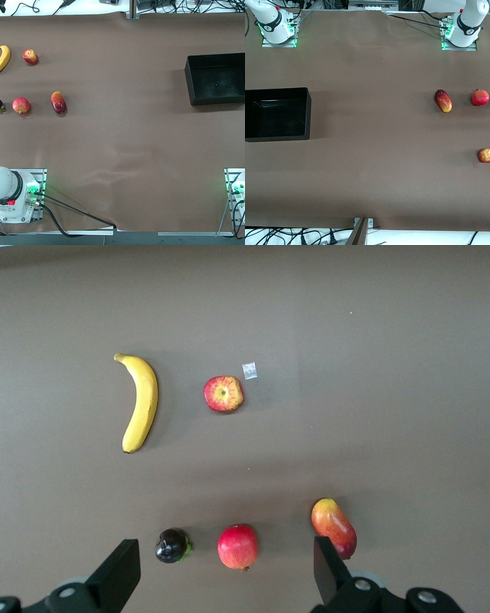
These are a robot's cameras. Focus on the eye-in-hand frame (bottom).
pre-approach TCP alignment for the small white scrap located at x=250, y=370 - 1.6 cm right and 14.4 cm up
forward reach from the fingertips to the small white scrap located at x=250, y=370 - 41.7 cm
